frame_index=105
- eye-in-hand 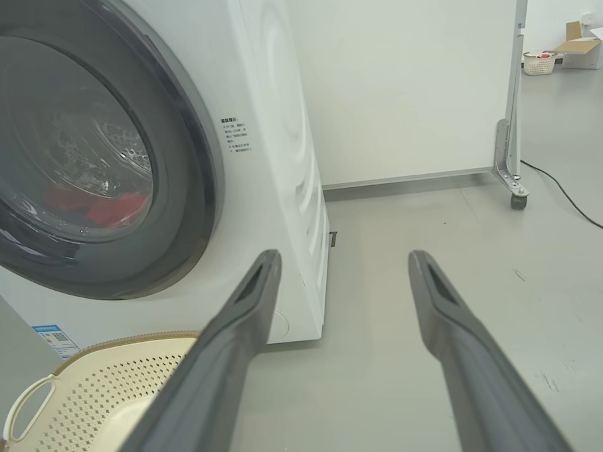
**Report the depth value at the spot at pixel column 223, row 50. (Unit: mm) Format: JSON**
{"value_mm": 381}

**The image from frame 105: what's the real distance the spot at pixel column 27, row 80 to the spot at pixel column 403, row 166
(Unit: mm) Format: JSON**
{"value_mm": 882}

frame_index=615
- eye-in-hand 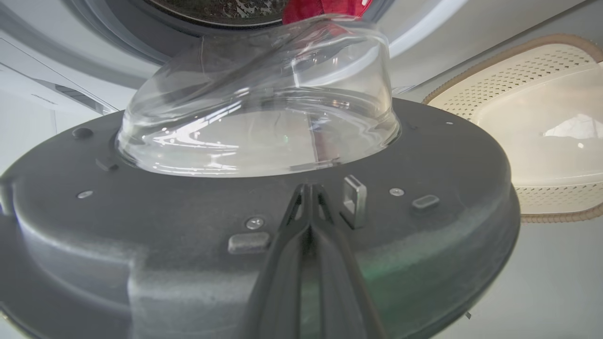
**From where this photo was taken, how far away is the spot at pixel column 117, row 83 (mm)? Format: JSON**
{"value_mm": 290}

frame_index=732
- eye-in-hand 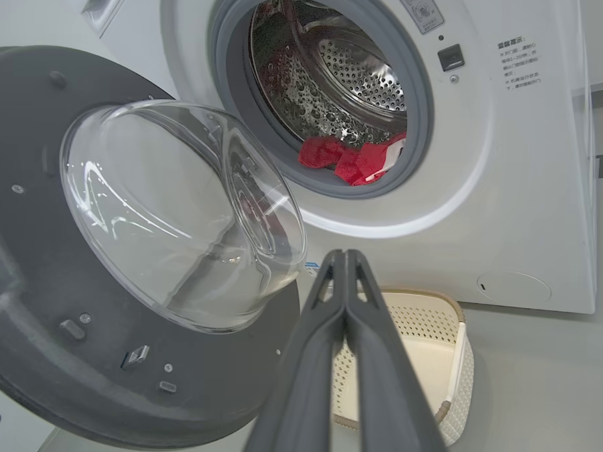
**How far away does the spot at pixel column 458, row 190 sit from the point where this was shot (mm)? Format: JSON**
{"value_mm": 370}

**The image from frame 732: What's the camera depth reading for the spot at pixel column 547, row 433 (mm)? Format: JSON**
{"value_mm": 363}

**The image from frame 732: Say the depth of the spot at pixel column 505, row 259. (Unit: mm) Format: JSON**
{"value_mm": 397}

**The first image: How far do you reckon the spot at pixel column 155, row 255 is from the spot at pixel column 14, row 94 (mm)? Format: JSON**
{"value_mm": 263}

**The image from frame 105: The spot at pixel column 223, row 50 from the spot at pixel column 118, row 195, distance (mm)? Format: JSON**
{"value_mm": 269}

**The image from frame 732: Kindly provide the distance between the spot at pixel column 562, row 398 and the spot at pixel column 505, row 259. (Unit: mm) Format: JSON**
{"value_mm": 207}

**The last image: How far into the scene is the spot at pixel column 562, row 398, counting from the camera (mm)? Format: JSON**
{"value_mm": 380}

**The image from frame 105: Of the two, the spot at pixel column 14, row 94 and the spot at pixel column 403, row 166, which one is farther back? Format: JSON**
{"value": "spot at pixel column 403, row 166"}

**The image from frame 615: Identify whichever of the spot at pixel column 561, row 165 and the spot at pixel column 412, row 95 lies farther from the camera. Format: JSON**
{"value": "spot at pixel column 412, row 95"}

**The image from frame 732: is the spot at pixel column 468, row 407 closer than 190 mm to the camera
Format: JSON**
{"value": false}

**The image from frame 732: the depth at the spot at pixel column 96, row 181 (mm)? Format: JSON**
{"value_mm": 266}

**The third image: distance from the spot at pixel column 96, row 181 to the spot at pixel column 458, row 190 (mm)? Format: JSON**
{"value_mm": 354}

